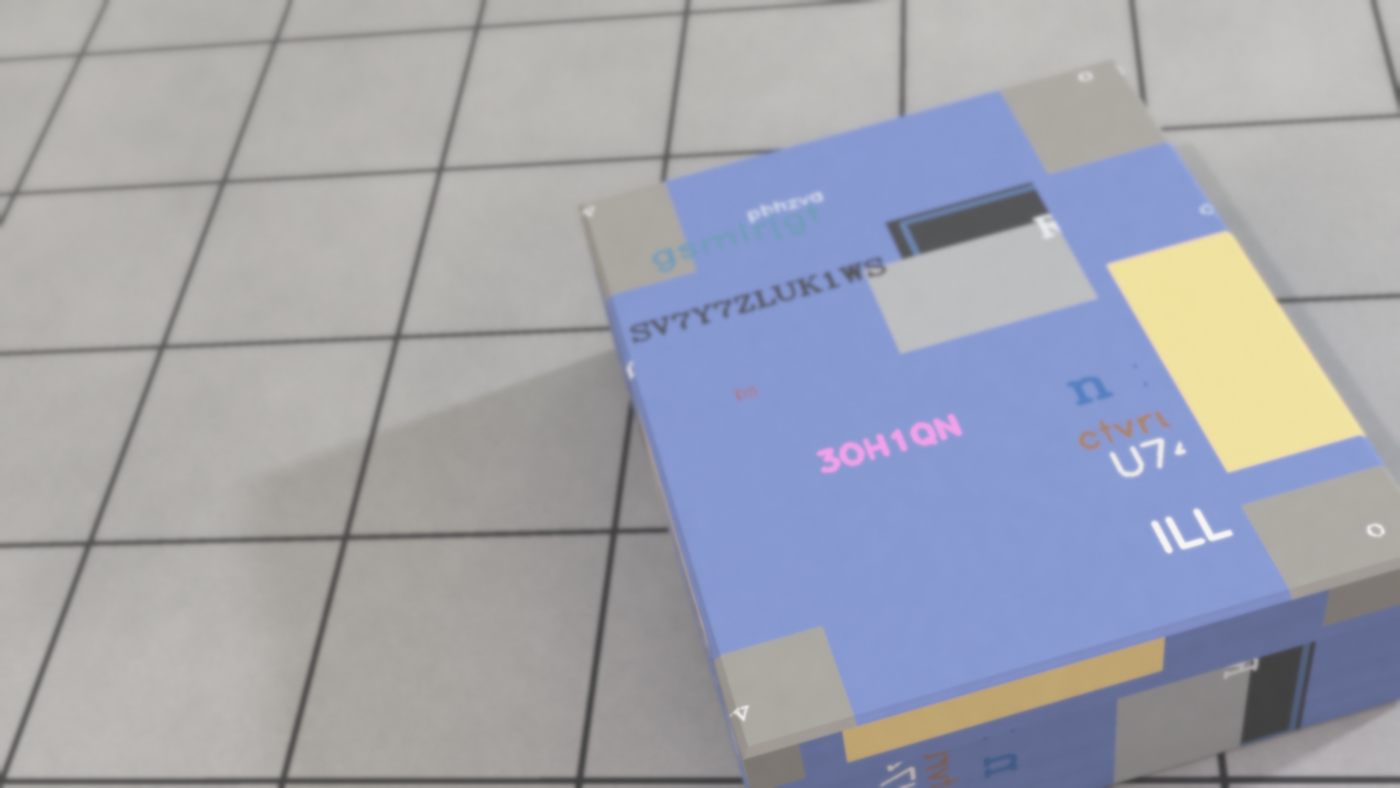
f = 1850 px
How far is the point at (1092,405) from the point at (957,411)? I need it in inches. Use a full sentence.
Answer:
The point at (1092,405) and the point at (957,411) are 0.6 inches apart.
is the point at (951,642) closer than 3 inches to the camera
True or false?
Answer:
false
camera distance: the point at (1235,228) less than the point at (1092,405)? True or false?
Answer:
false
